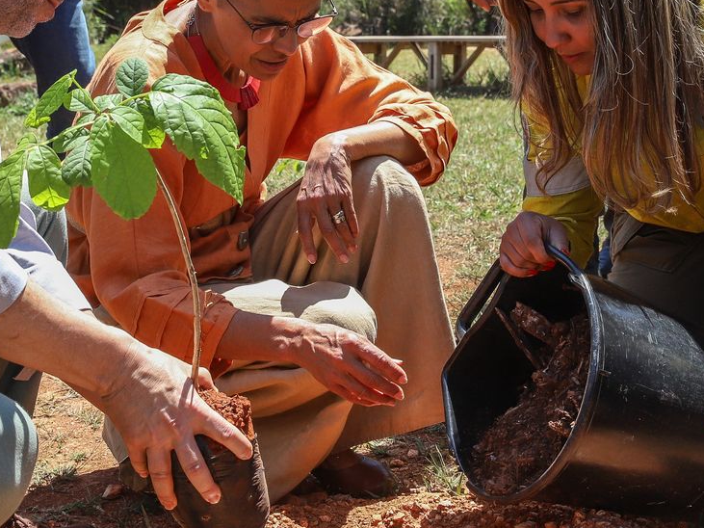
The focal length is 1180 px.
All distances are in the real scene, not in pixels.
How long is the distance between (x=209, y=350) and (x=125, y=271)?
0.82 ft

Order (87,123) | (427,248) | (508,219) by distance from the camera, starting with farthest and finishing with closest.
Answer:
(508,219) > (427,248) > (87,123)

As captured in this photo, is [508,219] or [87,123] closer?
[87,123]

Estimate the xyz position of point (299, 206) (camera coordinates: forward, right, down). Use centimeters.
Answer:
(247, -11, -12)

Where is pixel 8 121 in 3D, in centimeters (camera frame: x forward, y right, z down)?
(747, -222, -92)

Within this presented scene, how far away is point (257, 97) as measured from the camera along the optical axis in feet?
8.73

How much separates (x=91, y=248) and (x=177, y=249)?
18cm

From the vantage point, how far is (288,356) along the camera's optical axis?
2193 millimetres

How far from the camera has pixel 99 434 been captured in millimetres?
2983

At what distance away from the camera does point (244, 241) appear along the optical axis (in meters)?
2.68

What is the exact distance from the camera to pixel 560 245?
7.94 ft

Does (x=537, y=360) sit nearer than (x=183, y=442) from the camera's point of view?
No

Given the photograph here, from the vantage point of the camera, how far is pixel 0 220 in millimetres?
1572

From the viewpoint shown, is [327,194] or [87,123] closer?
[87,123]

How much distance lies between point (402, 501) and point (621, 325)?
635 millimetres

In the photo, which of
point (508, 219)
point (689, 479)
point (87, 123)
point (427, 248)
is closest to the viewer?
point (87, 123)

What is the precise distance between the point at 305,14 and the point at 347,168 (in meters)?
0.33

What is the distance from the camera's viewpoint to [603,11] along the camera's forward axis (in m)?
2.23

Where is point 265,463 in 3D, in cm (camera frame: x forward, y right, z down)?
(242, -18, 41)

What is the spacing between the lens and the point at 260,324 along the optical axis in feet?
7.30

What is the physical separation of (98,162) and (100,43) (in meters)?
11.9

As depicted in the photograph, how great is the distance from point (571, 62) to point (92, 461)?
144 centimetres

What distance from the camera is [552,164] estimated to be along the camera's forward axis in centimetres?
257
